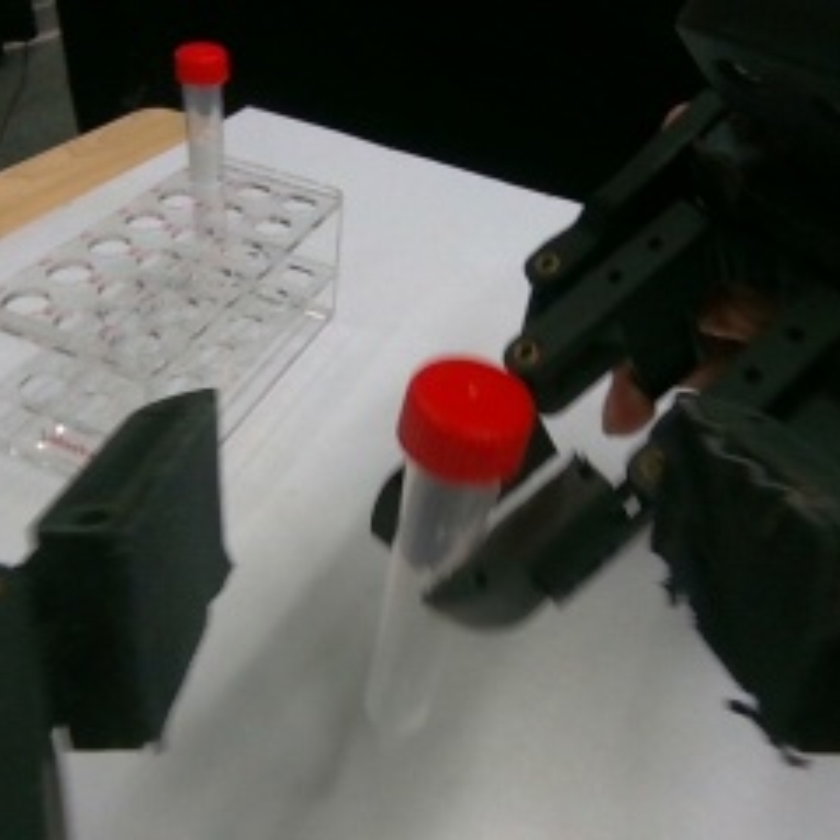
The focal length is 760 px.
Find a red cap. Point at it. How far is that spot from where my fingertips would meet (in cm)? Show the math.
Where the fingertips would meet: at (435, 471), depth ≈ 11.4 cm
Red cap: at (467, 425), depth ≈ 11.7 cm
Forward = object depth − fingertip depth = 11.7 − 11.4 = 0.3 cm
Right of the fingertips ≈ 0.5 cm
Down from the fingertips ≈ -0.7 cm
Total distance = √(forward² + right² + down²) = √(0.3² + 0.5² + (-0.7)²) = 0.9 cm
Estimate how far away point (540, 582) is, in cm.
14.1
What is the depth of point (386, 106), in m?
1.143
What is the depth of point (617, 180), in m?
0.173
